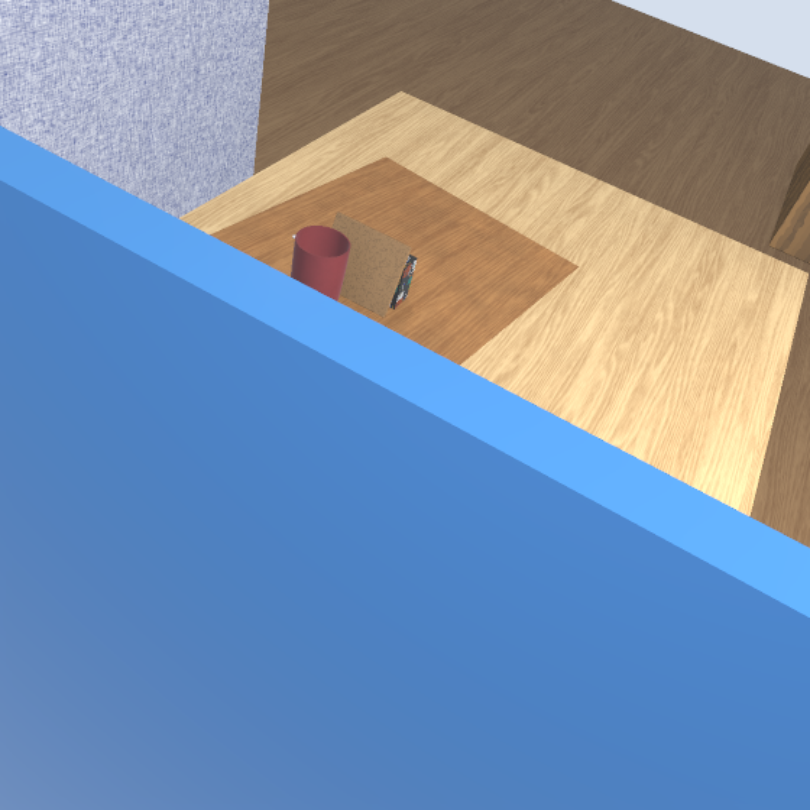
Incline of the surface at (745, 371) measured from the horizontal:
0°
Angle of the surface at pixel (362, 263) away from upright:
19°
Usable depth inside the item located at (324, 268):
7.4 cm
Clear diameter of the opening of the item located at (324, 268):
5.4 cm
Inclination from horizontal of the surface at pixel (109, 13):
90°
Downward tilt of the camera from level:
43°
